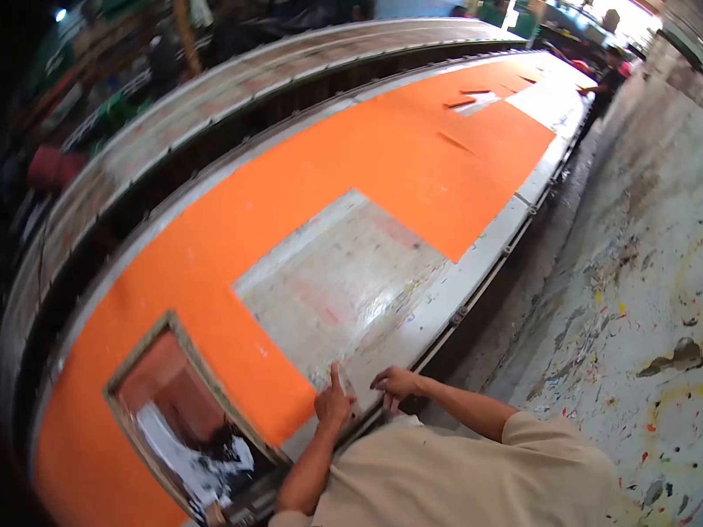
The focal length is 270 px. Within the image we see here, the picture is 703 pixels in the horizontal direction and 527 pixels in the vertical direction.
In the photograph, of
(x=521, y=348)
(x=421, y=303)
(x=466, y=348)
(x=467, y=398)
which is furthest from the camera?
(x=466, y=348)

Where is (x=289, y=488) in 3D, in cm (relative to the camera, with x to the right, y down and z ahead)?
(-12.7, 39.5, 34.9)

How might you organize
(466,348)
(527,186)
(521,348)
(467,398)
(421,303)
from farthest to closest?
(466,348), (521,348), (527,186), (421,303), (467,398)

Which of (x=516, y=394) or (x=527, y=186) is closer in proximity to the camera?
(x=516, y=394)

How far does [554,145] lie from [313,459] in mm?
1780

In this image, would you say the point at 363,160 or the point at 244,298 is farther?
the point at 363,160

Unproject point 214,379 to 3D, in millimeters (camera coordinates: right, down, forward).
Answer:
(-373, 297, 601)

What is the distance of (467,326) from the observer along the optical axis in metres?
1.627

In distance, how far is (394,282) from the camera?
0.815 metres

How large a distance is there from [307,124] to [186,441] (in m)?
1.286

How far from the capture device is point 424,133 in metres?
1.001

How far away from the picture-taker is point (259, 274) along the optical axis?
84.6 cm

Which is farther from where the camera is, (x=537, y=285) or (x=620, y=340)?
(x=537, y=285)

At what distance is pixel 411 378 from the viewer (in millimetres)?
538

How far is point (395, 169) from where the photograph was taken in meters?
1.001

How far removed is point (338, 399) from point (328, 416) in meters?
0.054

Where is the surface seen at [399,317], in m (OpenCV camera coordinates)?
(0.137, 0.157, 0.764)

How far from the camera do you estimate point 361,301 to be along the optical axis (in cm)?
78.9

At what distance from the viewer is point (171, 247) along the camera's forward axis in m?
1.007

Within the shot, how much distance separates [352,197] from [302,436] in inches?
31.55

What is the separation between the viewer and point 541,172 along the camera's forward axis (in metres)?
1.046

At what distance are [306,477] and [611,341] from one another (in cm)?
88.9

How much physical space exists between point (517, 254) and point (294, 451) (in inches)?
78.96
